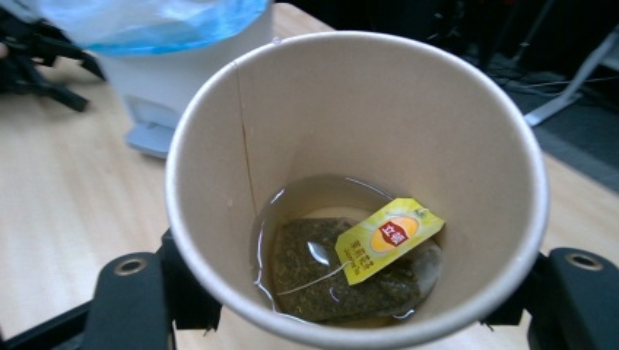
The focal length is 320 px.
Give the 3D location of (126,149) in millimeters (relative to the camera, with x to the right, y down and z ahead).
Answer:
(-225, -31, 389)

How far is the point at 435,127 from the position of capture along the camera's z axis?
9.9 centimetres

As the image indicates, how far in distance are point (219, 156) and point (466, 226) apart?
0.07 metres

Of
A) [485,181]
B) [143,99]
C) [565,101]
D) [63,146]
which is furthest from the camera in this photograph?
[565,101]

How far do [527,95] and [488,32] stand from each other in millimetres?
406

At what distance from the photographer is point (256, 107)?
100 mm

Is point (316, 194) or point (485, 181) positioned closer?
point (485, 181)

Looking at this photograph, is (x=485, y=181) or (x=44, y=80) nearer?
(x=485, y=181)

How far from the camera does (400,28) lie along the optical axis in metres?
1.71

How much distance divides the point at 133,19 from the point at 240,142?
215 millimetres

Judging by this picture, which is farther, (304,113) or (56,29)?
(56,29)

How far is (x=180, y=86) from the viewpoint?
30.9 cm

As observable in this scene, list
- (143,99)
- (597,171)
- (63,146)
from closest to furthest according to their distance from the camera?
(143,99) < (63,146) < (597,171)

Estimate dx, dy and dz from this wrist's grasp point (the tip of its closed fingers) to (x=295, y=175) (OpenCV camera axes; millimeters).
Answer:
(-15, -6, 39)

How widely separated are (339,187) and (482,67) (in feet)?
5.81

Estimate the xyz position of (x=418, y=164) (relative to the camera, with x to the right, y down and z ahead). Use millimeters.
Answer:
(42, -4, 121)

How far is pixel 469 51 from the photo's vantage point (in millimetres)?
2027

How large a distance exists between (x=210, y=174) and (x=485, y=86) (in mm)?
75

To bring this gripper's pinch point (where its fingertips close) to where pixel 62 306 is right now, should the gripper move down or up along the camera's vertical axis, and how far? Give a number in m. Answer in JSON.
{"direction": "down", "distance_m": 0.104}

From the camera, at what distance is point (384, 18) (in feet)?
5.65

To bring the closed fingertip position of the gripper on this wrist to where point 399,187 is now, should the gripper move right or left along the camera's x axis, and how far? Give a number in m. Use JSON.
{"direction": "right", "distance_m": 0.032}

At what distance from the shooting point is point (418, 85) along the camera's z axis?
96 millimetres

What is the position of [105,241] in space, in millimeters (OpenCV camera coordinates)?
(-197, 65, 306)

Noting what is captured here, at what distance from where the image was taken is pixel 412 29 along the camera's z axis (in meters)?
1.68

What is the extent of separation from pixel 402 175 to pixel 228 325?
8.11 inches

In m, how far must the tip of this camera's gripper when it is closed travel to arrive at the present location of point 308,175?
0.04

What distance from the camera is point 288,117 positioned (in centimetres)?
11.7
